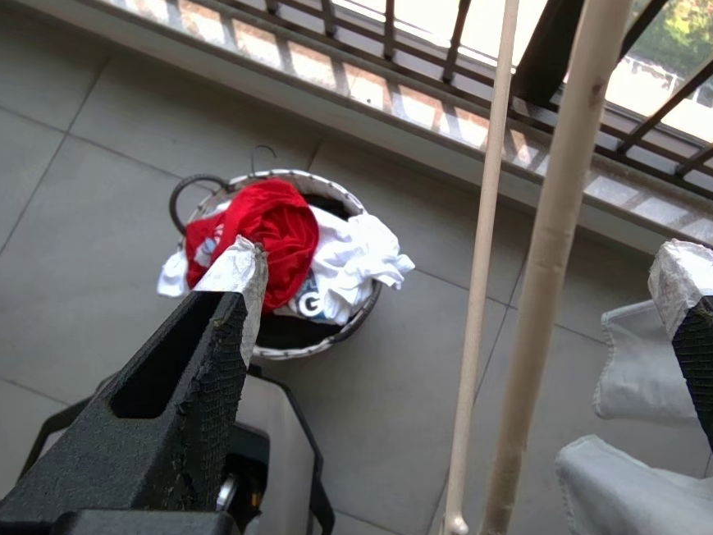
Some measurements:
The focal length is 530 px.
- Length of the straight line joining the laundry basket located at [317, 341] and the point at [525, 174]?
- 537 mm
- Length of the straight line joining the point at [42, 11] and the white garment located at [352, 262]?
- 1097 mm
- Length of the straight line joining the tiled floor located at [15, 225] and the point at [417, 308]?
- 989 mm
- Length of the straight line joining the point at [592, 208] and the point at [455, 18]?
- 452 mm
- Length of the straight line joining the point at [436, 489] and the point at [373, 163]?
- 791 mm
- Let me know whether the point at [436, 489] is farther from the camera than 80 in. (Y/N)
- N
